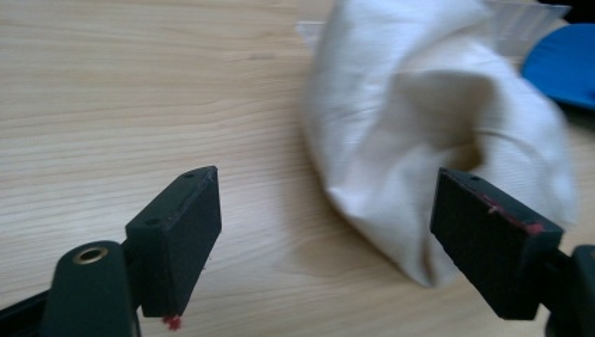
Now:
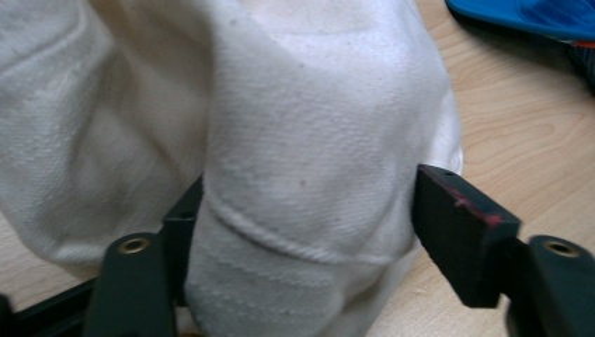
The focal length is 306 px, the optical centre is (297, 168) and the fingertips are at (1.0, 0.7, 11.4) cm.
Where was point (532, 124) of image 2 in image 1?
[593, 182]
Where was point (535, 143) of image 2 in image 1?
out of view
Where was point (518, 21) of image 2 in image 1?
[589, 103]
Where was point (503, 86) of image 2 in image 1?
[579, 150]
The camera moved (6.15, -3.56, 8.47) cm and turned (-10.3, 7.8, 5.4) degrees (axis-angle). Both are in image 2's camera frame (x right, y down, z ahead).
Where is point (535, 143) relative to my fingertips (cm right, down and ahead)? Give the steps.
Same point in image 1: out of view, so can't triangulate
Depth by eye ≈ 20.8 cm
Right of the camera ≈ 16.4 cm
Down from the camera ≈ -1.7 cm
From the fingertips = (right, down, depth) − fingertips = (16.4, -1.7, 20.8) − (1.0, 0.7, 11.4) = (15.4, -2.4, 9.4) cm
Between the fingers? no
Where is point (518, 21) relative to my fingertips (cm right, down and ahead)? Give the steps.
Same point in image 1: (589, 103)
Lens distortion: small
With the camera's turn undone = (589, 103) rotated by (10.3, -7.8, -5.4) degrees = (523, 29)
Disparity in y = 29 − 21 = 8 px, too small to triangulate
Depth by eye ≈ 22.5 cm
Right of the camera ≈ 16.4 cm
Down from the camera ≈ -11.0 cm
From the fingertips = (right, down, depth) − fingertips = (16.4, -11.0, 22.5) − (1.0, 0.7, 11.4) = (15.4, -11.7, 11.1) cm
Between the fingers? no
